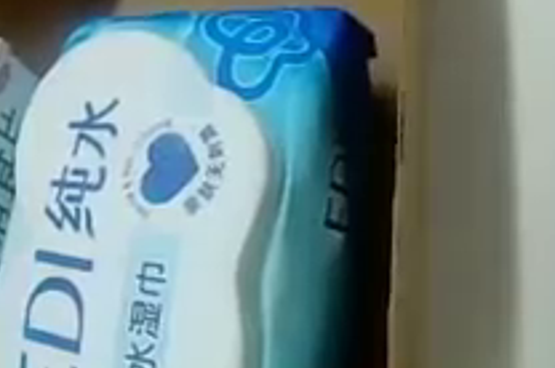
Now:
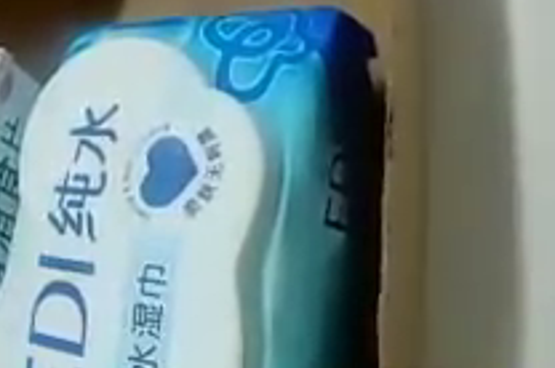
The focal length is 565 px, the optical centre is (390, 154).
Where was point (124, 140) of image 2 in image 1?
[124, 135]
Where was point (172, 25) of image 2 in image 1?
[172, 19]
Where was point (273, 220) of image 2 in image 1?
[274, 219]
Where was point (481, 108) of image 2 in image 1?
[479, 111]
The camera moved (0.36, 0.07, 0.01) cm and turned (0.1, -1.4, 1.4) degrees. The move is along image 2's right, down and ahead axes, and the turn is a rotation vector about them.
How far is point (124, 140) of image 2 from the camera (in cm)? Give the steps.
Same point in image 1: (124, 135)
Lens distortion: too large to triangulate
Depth by eye ≈ 12.1 cm
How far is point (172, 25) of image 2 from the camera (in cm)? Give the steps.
Same point in image 1: (172, 19)
Lens distortion: too large to triangulate
Depth by eye ≈ 14.5 cm
